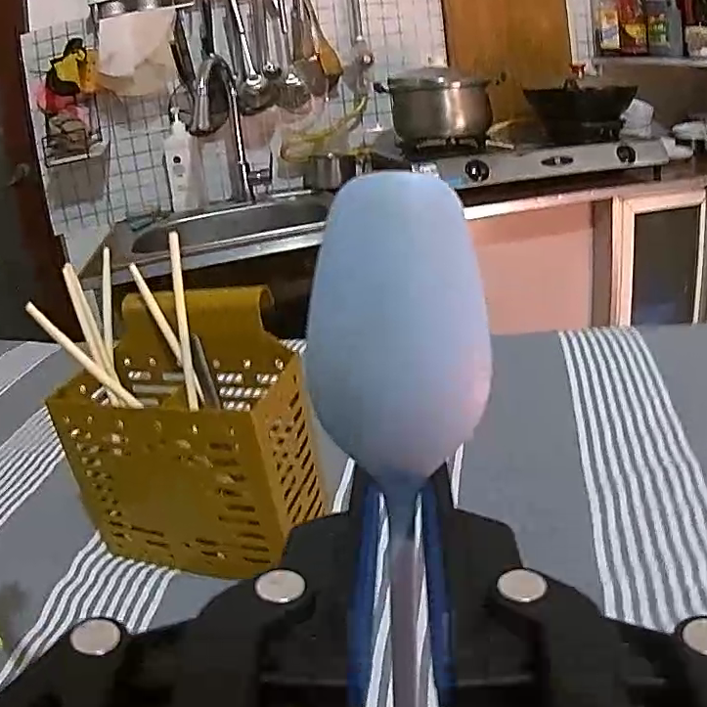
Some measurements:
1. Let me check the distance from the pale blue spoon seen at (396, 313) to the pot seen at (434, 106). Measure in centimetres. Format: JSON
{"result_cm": 133.0}
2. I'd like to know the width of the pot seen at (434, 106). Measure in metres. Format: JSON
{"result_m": 0.230}
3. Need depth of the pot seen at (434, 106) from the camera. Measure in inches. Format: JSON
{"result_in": 52.5}
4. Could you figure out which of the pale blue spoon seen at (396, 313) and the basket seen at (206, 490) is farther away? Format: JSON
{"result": "basket"}
